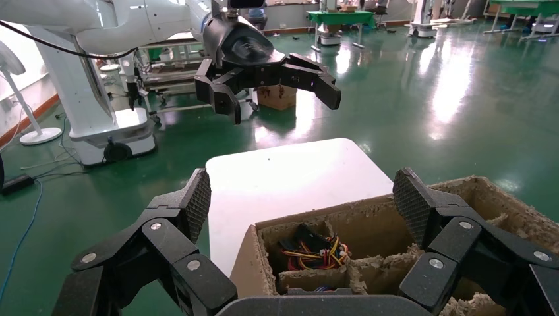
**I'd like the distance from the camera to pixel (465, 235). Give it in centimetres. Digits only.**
9.2

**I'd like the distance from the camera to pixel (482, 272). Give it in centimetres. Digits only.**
9.3

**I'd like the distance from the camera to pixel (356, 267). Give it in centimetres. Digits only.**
35.4

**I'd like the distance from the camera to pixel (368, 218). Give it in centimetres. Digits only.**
44.6

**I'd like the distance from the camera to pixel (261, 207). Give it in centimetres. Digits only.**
81.4

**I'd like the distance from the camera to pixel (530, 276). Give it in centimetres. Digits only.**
8.1

